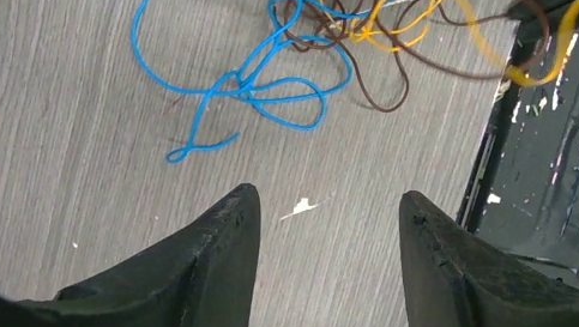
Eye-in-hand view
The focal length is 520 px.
(1) If I drew a straight line from pixel (319, 288) to pixel (108, 109), how long would it be in cm? Return JSON.
Solution: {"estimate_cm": 16}
(2) Work out how far pixel (353, 186) is from the camera's viewpoint. Measure in cm. Return JSON.
Solution: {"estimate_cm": 31}
(3) I'd like to know the distance between pixel (134, 216) and pixel (353, 186). Measure in cm. Return JSON.
Solution: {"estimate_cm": 13}
(4) Check whether the distance from the camera to pixel (137, 123) exceeds 10 centimetres. Return JSON.
Solution: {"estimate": true}
(5) Straight-line distance, pixel (137, 123) to pixel (291, 161) in cm? Return JSON.
Solution: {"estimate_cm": 9}
(6) What's the camera depth reading for pixel (134, 216) in cm? Return JSON.
Solution: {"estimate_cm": 30}
(7) i need the depth for pixel (197, 24)
Measure in cm. Return JSON.
Solution: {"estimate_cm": 28}
